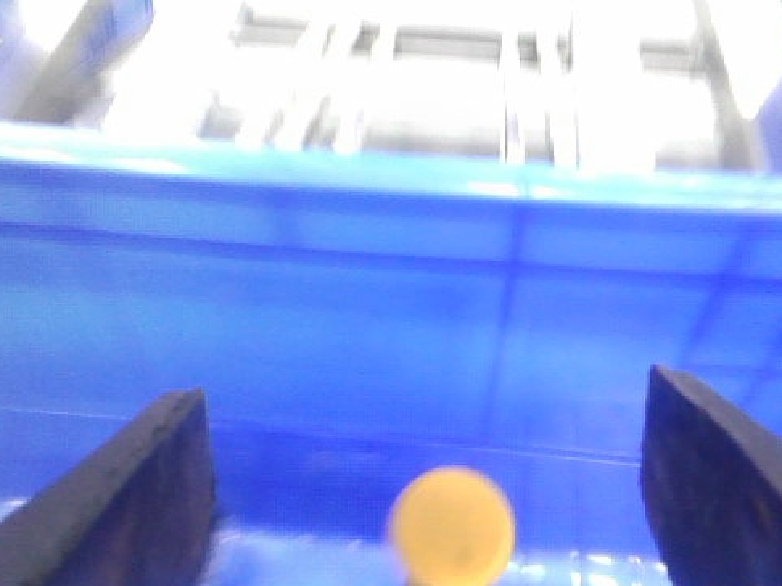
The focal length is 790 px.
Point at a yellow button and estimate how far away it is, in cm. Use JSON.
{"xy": [452, 527], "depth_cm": 24.7}
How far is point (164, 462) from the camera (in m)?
0.10
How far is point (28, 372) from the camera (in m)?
0.33
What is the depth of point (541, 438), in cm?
33.3
